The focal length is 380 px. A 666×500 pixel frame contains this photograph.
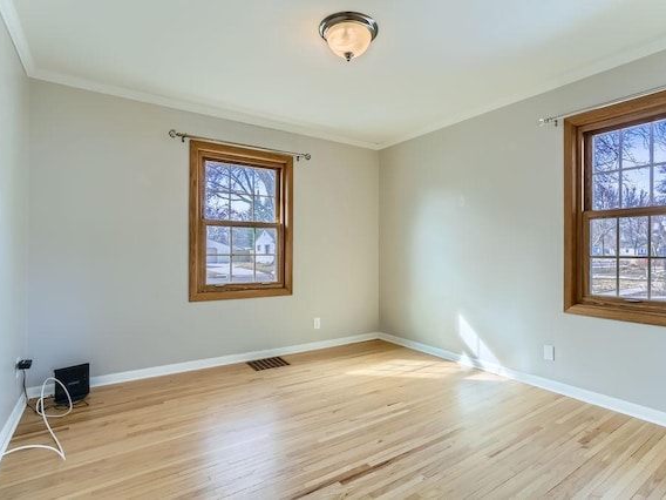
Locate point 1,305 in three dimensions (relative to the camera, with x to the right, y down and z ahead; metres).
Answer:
(-1.93, 0.32, 2.27)

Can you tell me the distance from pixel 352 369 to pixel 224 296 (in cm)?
146

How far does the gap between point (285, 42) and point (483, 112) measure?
2031 mm

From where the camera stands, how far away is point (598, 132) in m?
2.84

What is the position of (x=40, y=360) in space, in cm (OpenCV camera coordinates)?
(-227, 86, 302)

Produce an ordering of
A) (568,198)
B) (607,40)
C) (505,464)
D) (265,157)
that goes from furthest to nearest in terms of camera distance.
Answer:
1. (265,157)
2. (568,198)
3. (607,40)
4. (505,464)

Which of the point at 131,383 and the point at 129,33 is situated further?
the point at 131,383

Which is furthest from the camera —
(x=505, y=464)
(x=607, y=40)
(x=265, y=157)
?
(x=265, y=157)

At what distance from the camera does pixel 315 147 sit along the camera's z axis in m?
4.40

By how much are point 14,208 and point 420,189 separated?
3569 mm

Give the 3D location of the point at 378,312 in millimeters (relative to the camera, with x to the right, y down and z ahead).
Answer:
(599, 826, 4932)

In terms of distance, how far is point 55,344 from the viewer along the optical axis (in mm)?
3086

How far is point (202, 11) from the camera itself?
7.27 feet

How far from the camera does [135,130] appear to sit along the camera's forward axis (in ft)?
11.1

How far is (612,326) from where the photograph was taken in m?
2.66

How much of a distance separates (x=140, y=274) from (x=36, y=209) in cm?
88

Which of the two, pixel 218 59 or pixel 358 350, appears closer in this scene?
pixel 218 59

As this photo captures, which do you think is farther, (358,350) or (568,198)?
(358,350)

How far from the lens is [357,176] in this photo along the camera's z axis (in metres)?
4.73

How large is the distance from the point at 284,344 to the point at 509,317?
2333mm

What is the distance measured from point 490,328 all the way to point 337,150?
264 centimetres

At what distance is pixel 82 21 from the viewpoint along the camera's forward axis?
237 cm

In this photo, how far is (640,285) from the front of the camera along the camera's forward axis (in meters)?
2.60
